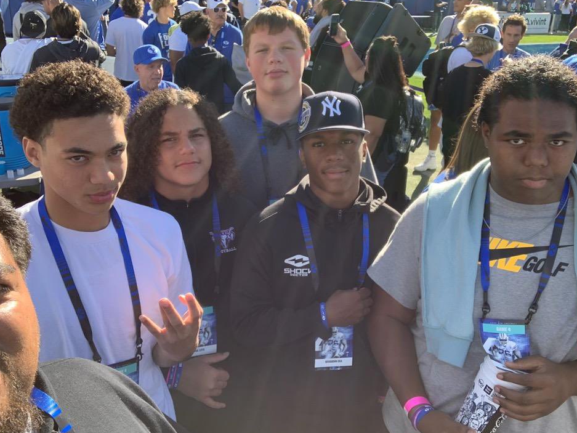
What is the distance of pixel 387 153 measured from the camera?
4314 mm

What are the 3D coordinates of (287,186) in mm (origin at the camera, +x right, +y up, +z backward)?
(-3, 156, -2766)

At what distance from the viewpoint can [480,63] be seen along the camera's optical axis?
5.42 m

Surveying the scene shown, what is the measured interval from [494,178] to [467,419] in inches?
29.5

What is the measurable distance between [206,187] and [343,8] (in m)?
6.21

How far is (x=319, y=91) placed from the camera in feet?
22.3

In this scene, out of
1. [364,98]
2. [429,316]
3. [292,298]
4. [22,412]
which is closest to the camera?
[22,412]

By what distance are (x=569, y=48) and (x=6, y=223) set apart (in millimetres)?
9769

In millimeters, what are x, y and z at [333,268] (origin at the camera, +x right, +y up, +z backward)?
(183, -213, -2139)

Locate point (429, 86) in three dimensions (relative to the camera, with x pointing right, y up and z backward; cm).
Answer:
(185, 170, -689)

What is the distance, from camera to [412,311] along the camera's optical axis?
6.01ft

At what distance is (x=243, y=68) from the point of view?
660cm

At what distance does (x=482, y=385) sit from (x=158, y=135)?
166 cm

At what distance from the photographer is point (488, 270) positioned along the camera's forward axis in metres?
1.61

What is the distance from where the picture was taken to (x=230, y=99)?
219 inches

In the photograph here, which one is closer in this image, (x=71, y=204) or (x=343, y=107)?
(x=71, y=204)

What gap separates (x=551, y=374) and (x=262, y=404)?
1.18 m

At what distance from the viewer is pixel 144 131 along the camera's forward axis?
2.37 meters

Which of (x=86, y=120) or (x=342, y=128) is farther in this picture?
(x=342, y=128)

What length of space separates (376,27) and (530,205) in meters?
6.23

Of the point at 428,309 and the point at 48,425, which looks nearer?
the point at 48,425

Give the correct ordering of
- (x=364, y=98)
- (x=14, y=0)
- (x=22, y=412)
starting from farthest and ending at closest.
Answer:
(x=14, y=0)
(x=364, y=98)
(x=22, y=412)

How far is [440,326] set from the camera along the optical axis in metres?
1.63
